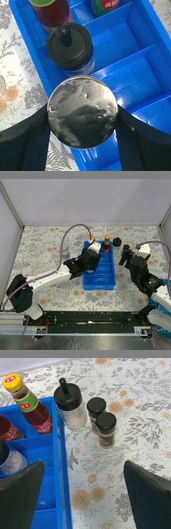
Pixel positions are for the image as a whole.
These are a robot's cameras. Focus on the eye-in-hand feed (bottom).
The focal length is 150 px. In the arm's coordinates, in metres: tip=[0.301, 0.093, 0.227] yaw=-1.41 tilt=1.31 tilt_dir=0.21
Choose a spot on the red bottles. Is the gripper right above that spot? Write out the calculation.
Red bottles: at (32, 406)
Going straight down, the gripper lands at: (100, 493)
Error right in the picture ≈ -0.115 m
Error up in the picture ≈ 0.149 m
Picture right, in the arm's axes = (cos(yaw), sin(yaw)) = (cos(-1.41), sin(-1.41)) = (0.160, -0.987)
Picture up, in the arm's axes = (-sin(yaw), cos(yaw)) = (0.987, 0.160)
Move = error right × picture right + error up × picture up = -0.115 × (0.160, -0.987) + 0.149 × (0.987, 0.160) = (0.129, 0.137) m
Goal = tip + move = (0.301, 0.093) + (0.129, 0.137) = (0.430, 0.230) m
Length of the move = √(0.129² + 0.137²) = 0.188 m
Lined up (within 0.02 m)? 0.188 ≥ 0.02, so no
